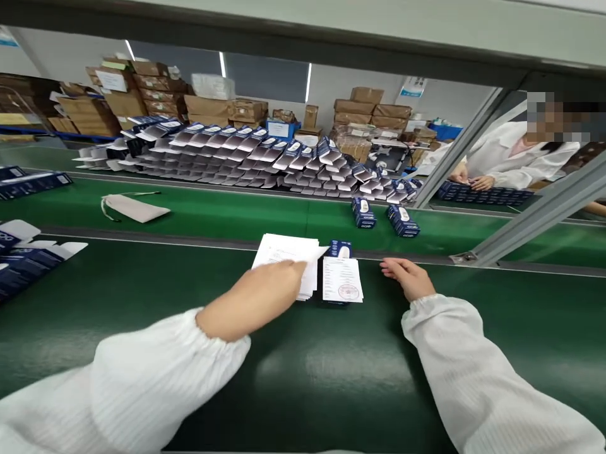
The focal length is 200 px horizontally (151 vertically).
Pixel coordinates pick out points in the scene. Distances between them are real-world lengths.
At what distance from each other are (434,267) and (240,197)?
637mm

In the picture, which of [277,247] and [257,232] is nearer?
[277,247]

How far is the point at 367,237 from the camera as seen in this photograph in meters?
0.562

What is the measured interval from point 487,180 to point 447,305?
0.866 metres

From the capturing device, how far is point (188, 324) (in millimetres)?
178

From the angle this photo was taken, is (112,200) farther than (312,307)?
Yes

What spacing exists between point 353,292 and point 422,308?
11.1cm

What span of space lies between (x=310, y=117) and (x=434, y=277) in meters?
3.637

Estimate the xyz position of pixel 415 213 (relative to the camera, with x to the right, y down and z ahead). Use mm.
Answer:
(439, -69, 760)

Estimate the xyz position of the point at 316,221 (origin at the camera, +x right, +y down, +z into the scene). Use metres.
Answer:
(0.043, -0.021, 0.615)

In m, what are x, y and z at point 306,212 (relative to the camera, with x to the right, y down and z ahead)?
(0.011, -0.062, 0.649)

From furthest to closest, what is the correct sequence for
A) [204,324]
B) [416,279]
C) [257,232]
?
[257,232] > [416,279] > [204,324]

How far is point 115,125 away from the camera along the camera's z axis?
3.285m

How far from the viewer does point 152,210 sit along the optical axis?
0.560 meters

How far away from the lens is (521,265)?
497 mm

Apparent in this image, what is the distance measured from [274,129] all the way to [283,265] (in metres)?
3.422

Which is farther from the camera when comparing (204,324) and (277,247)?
(277,247)

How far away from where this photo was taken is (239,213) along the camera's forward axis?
0.610 meters

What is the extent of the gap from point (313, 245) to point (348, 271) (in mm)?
92

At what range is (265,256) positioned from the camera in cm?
34.6

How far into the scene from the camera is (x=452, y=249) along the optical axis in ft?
1.766

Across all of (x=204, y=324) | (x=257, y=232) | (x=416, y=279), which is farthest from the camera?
(x=257, y=232)

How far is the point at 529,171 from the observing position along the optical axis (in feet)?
2.827
